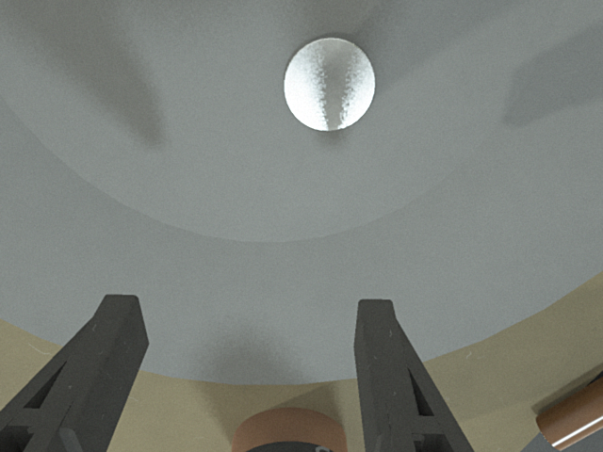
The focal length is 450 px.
estimated depth of the battery @ (573, 416) - 0.175 meters
depth of the surface at (44, 313) - 0.138 meters
the coin @ (329, 84) observed depth - 0.111 meters
the surface at (542, 225) depth - 0.127 meters
camera distance difference the surface at (229, 434) vs the surface at (322, 199) - 0.064 meters
the surface at (171, 276) vs the surface at (562, 62) nearer - The surface at (562, 62)
the surface at (547, 128) distance from lens - 0.116 meters
